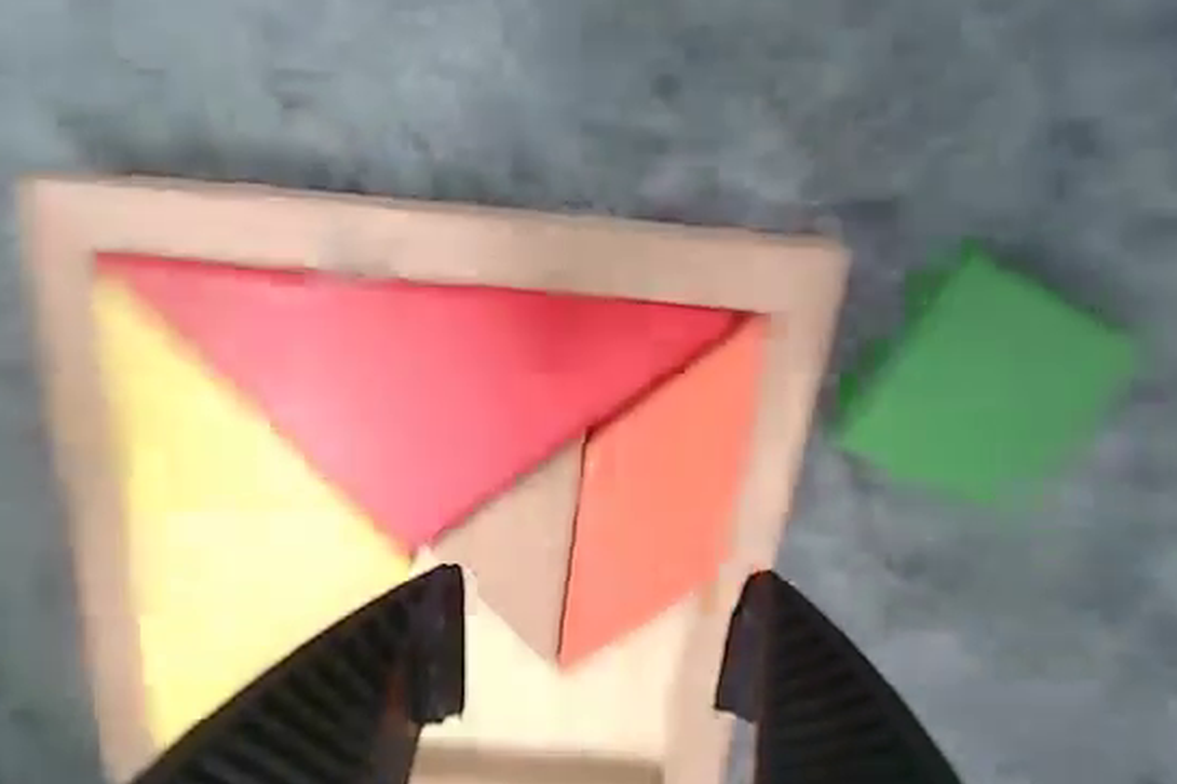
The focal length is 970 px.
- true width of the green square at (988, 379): 3.5 centimeters.
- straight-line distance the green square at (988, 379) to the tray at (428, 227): 8.7 centimeters.
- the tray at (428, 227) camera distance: 14.4 centimeters.
